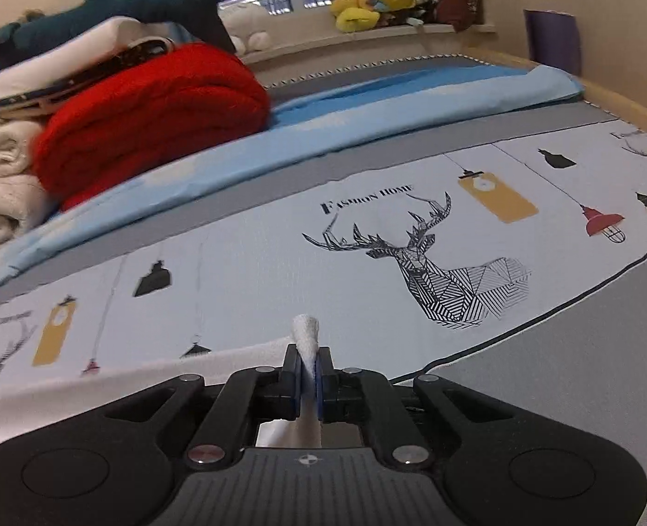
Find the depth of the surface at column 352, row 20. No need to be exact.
1.00m
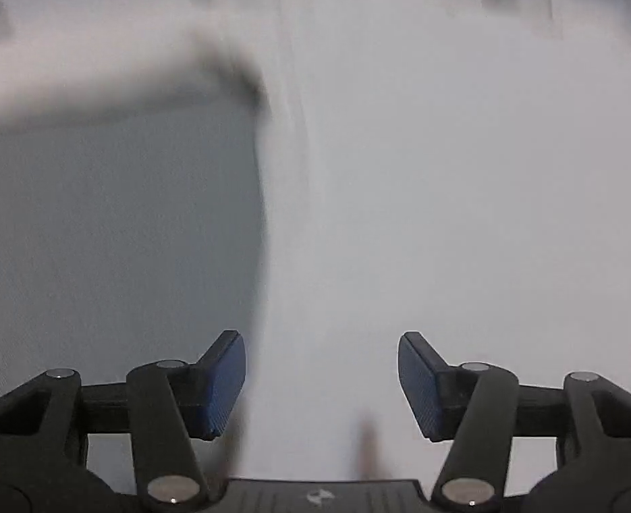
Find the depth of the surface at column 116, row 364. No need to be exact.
0.22m
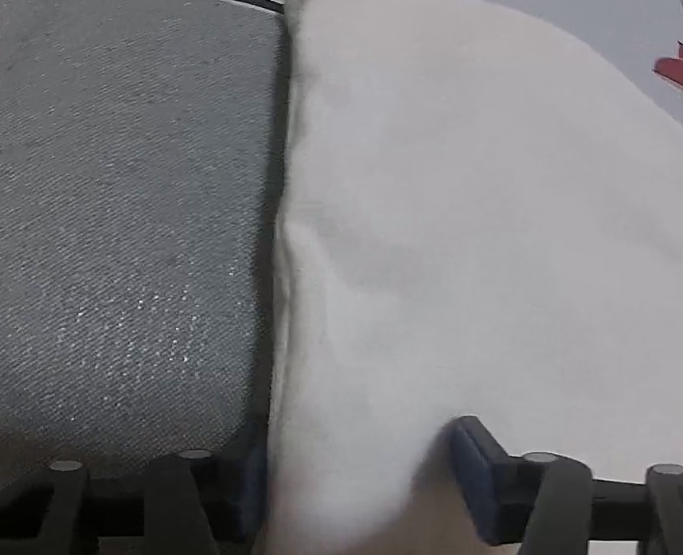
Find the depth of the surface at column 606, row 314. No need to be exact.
0.18m
